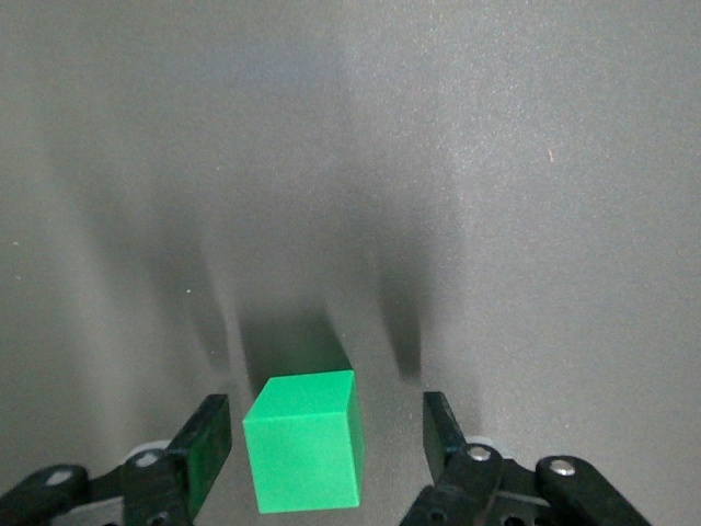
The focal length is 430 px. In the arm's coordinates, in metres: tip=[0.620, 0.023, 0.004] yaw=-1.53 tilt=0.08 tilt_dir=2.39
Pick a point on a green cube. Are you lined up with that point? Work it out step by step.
Green cube: at (302, 427)
Where the gripper would land: (327, 428)
Error right in the picture ≈ -0.005 m
Error up in the picture ≈ 0.013 m
Picture right, in the arm's axes = (cos(yaw), sin(yaw)) = (cos(-1.53), sin(-1.53)) = (0.041, -0.999)
Picture up, in the arm's axes = (-sin(yaw), cos(yaw)) = (0.999, 0.041)
Move = error right × picture right + error up × picture up = -0.005 × (0.041, -0.999) + 0.013 × (0.999, 0.041) = (0.013, 0.006) m
Goal = tip + move = (0.620, 0.023) + (0.013, 0.006) = (0.633, 0.029) m
Length of the move = √(0.013² + 0.006²) = 0.014 m
Lined up (within 0.02 m)? 0.014 < 0.02, so yes
